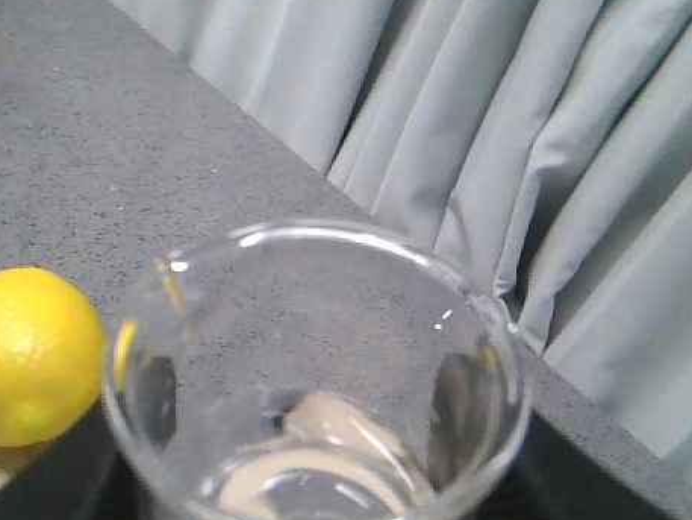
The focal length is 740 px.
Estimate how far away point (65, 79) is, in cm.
61.7
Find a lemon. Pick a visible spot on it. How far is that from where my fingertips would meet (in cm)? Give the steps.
Where the fingertips would meet: pixel (316, 409), depth ≈ 11.7 cm
Lemon: pixel (23, 338), depth ≈ 28.8 cm
Forward = object depth − fingertip depth = 28.8 − 11.7 = 17.1 cm
Right of the fingertips ≈ -11.2 cm
Down from the fingertips ≈ 1.9 cm
Straight-line distance = √(forward² + right² + down²) = √(17.1² + (-11.2)² + 1.9²) = 20.5 cm
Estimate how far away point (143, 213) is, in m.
0.52
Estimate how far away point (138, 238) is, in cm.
49.2
